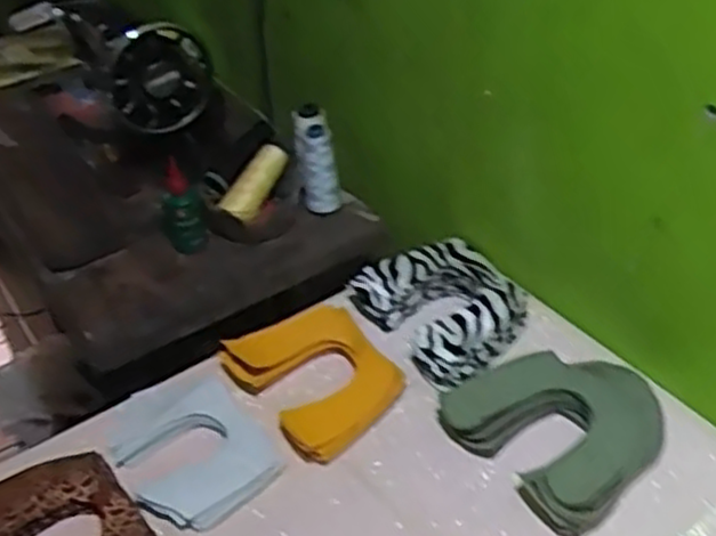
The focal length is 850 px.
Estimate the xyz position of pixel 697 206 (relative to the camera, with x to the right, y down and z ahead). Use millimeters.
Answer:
(275, -49, 681)

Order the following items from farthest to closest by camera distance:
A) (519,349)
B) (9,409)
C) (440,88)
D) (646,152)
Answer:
(9,409) → (440,88) → (519,349) → (646,152)

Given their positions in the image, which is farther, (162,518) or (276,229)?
(276,229)

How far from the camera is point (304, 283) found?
1036mm

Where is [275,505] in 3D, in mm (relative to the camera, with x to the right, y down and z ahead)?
(-71, 207, 739)

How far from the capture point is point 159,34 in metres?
1.044

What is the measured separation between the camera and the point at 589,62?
73.3 cm

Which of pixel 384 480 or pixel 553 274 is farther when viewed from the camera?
pixel 553 274

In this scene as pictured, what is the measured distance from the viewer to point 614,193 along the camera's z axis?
0.756 metres

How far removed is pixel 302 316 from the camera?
2.914 ft

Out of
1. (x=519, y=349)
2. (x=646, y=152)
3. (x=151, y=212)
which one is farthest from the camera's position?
(x=151, y=212)

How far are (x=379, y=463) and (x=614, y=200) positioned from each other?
12.59 inches

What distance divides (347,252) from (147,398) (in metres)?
0.336

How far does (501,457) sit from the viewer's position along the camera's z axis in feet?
2.514

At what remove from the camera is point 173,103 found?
3.531ft

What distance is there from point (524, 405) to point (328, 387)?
19.4cm

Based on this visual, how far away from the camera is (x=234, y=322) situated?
3.256 feet

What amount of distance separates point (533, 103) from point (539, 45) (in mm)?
61

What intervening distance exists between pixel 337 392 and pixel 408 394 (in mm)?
71

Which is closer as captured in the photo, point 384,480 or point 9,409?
point 384,480

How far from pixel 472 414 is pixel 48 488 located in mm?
375

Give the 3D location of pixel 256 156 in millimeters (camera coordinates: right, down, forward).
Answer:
(-126, -138, 1052)

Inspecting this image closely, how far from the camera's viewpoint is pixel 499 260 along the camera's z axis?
934 millimetres
